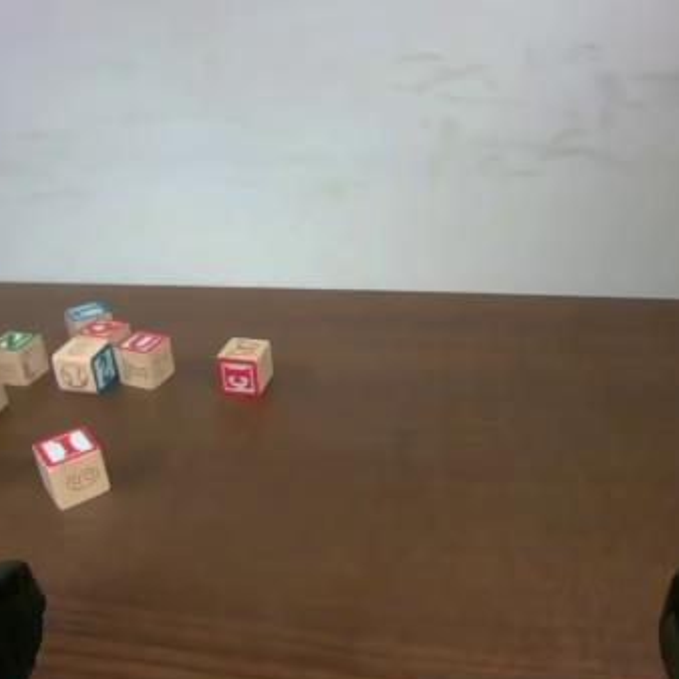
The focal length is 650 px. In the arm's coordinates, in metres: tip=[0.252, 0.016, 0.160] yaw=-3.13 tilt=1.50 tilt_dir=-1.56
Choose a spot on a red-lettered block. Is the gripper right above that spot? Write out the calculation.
Red-lettered block: at (69, 455)
Spot straight below the gripper: below the image
Error right in the image ≈ -0.158 m
Error up in the image ≈ 0.223 m
Image right, in the arm's axes = (cos(yaw), sin(yaw)) = (cos(-3.13), sin(-3.13)) = (-1.000, -0.012)
Image up, in the arm's axes = (-sin(yaw), cos(yaw)) = (0.012, -1.000)
Move = error right × image right + error up × image up = -0.158 × (-1.000, -0.012) + 0.223 × (0.012, -1.000) = (0.161, -0.221) m
Goal = tip + move = (0.252, 0.016) + (0.161, -0.221) = (0.413, -0.205) m
Distance to move = √(0.161² + (-0.221)²) = 0.273 m
Lined up (within 0.02 m)? 0.273 ≥ 0.02, so no
